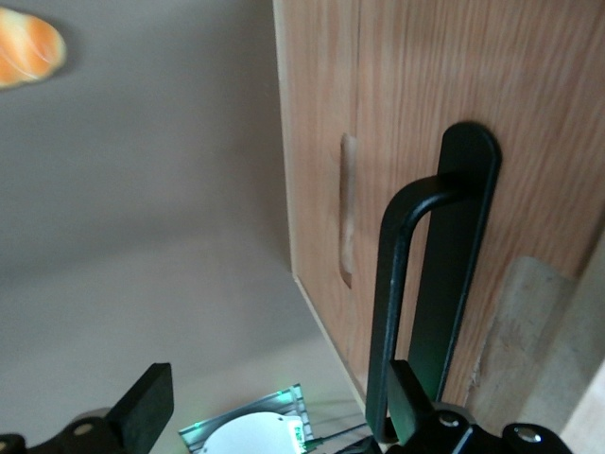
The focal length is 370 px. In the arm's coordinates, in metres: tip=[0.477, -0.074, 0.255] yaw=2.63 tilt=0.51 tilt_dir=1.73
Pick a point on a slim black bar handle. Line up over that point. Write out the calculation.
Slim black bar handle: at (458, 193)
Spot straight below the gripper: (207, 159)
Error right in the picture ≈ 0.071 m
Error up in the picture ≈ 0.070 m (measured parallel to the ground, though from here the point appears below the landing spot)
Picture right, in the arm's axes = (cos(yaw), sin(yaw)) = (cos(2.63), sin(2.63)) = (-0.872, 0.490)
Picture up, in the arm's axes = (-sin(yaw), cos(yaw)) = (-0.490, -0.872)
Move = error right × picture right + error up × picture up = 0.071 × (-0.872, 0.490) + 0.070 × (-0.490, -0.872) = (-0.096, -0.026) m
Goal = tip + move = (0.477, -0.074) + (-0.096, -0.026) = (0.381, -0.100) m
Length of the move = √((-0.096)² + (-0.026)²) = 0.099 m
Lined up before the move (within 0.02 m)? 0.099 ≥ 0.02, so no
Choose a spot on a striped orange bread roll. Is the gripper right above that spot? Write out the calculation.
Striped orange bread roll: at (32, 47)
Spot straight below the gripper: (207, 159)
Error right in the picture ≈ -0.110 m
Error up in the picture ≈ 0.107 m
Picture right, in the arm's axes = (cos(yaw), sin(yaw)) = (cos(2.63), sin(2.63)) = (-0.872, 0.490)
Picture up, in the arm's axes = (-sin(yaw), cos(yaw)) = (-0.490, -0.872)
Move = error right × picture right + error up × picture up = -0.110 × (-0.872, 0.490) + 0.107 × (-0.490, -0.872) = (0.043, -0.147) m
Goal = tip + move = (0.477, -0.074) + (0.043, -0.147) = (0.520, -0.221) m
Length of the move = √(0.043² + (-0.147)²) = 0.153 m
Lined up (within 0.02 m)? 0.153 ≥ 0.02, so no
